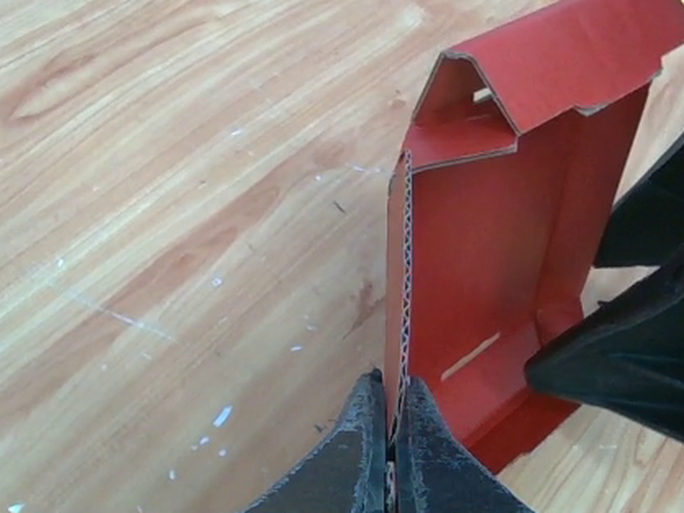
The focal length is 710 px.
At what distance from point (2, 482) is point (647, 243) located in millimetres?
241

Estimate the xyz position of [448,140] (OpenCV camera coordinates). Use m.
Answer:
(0.024, -0.026, 0.161)

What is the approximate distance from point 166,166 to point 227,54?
7.1 cm

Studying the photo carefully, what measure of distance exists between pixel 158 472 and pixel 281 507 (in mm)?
175

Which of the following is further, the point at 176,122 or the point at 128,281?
the point at 176,122

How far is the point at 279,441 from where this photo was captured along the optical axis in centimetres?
25.3

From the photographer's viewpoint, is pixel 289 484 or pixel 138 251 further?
pixel 138 251

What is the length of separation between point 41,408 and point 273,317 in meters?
0.086

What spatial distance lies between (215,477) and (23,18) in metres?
0.217

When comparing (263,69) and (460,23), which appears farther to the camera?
(460,23)

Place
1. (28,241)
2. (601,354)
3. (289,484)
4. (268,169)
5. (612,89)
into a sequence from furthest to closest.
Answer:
(268,169) > (28,241) > (601,354) > (612,89) > (289,484)

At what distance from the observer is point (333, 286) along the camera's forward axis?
11.46 inches

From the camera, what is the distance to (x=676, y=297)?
0.172 meters

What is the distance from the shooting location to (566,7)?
16.7 cm

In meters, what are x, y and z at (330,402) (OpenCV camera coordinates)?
(-0.004, 0.055, 0.265)

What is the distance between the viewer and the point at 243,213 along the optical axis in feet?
0.979

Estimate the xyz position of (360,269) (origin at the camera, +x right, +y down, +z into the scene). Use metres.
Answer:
(0.008, 0.006, 0.298)

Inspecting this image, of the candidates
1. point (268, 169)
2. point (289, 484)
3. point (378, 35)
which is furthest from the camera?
point (378, 35)

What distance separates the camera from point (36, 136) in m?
0.295

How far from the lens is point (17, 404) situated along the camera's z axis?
0.241 m

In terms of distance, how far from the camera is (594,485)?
271 mm

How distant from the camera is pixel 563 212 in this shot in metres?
0.227

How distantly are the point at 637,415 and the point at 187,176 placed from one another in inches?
7.77
